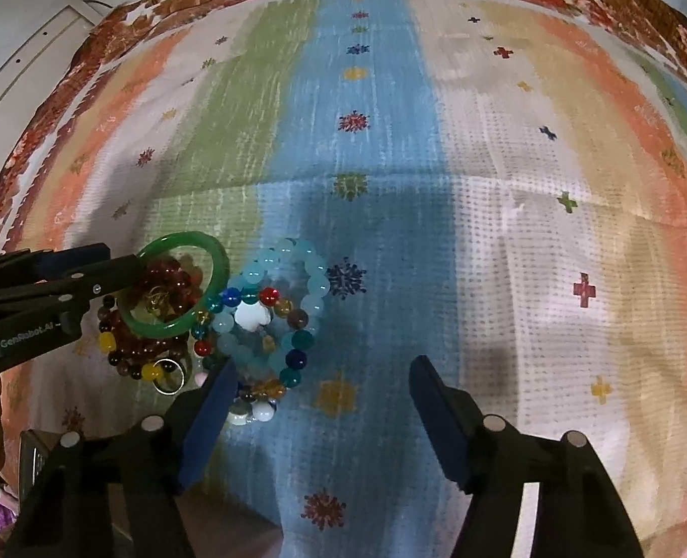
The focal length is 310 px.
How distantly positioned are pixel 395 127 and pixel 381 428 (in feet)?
0.602

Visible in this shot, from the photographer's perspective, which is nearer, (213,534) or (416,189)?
(213,534)

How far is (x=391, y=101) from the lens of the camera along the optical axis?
20.0 cm

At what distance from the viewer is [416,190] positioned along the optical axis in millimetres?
171

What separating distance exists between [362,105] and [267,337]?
0.571 ft

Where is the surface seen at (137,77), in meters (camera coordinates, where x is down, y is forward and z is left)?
(-0.311, 0.316, 0.307)

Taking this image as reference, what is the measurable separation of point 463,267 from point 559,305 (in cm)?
6.1

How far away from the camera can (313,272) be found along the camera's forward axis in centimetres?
16.4

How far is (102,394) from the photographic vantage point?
0.155 meters

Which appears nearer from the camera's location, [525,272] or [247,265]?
[525,272]

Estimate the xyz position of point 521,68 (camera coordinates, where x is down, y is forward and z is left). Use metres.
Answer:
(-0.197, 0.203, -0.170)

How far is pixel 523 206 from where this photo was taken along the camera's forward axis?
0.522 feet

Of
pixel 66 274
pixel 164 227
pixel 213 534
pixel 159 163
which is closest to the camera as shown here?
pixel 213 534

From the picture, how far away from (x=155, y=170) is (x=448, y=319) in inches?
9.86

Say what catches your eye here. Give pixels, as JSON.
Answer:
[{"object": "thin metal ring", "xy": [169, 375]}]

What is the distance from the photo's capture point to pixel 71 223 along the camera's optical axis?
0.219 metres

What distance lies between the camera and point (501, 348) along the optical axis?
135mm

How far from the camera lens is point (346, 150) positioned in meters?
0.190
